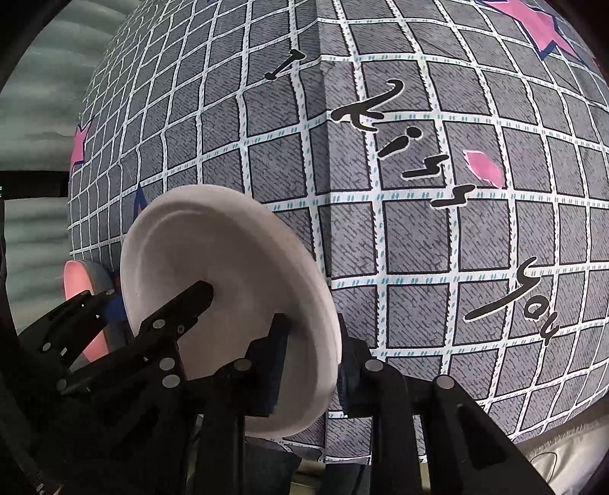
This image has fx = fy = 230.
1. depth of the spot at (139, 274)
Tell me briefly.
0.144 metres or so.
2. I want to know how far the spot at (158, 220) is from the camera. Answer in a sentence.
I'd say 0.128 metres.
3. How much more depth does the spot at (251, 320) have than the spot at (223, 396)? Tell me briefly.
0.078 metres behind.
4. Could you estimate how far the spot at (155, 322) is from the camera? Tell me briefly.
0.098 metres or so.
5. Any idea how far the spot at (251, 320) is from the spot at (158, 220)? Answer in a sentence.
My estimate is 0.087 metres.
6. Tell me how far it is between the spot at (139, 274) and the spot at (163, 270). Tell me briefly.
Close to 0.024 metres.
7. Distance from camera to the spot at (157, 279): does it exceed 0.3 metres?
no
